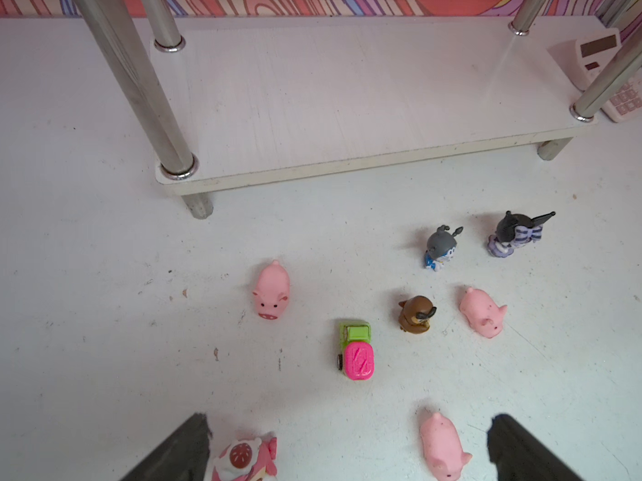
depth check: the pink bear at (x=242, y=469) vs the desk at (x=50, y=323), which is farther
The desk is the more distant one.

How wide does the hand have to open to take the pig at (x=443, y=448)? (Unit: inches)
It's about 1.2 inches across.

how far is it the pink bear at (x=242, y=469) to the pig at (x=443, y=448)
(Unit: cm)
Roughly 15.2 centimeters.

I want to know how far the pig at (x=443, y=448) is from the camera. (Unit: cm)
That's 24.3 centimeters.

